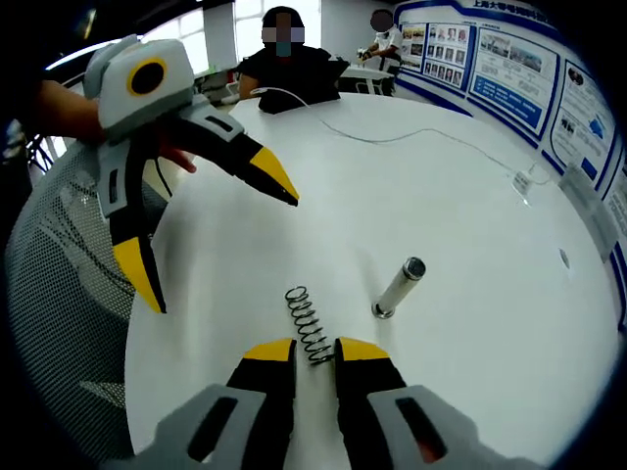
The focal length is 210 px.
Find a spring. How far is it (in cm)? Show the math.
Pixel: (307, 324)
Opposite edges: (297, 329), (319, 320)
Apparent size = √((319 - 297)² + (329 - 320)²) = 24 px
Actual size ≈ 1.6 cm
Depth = focal length × actual size / apparent size = 210 × 1.6 / 24 = 14.0 cm
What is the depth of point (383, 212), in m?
0.194
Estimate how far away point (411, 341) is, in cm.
11.9
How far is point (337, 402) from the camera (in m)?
0.097
